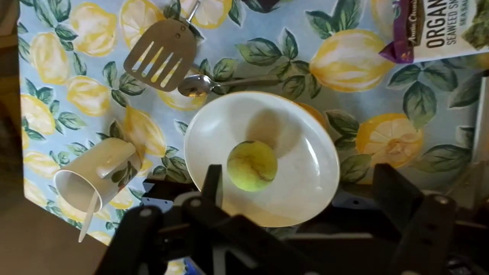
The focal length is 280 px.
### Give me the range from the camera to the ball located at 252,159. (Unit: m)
Approximately 0.340 metres.

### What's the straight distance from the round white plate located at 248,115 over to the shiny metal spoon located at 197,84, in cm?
Approximately 7.7 centimetres.

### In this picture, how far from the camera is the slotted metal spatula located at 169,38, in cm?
Approximately 34.3 centimetres.

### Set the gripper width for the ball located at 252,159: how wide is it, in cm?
Approximately 6.4 centimetres.

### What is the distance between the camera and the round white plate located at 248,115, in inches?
Approximately 14.6 inches.

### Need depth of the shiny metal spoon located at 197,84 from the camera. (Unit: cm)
Approximately 35.8 centimetres.

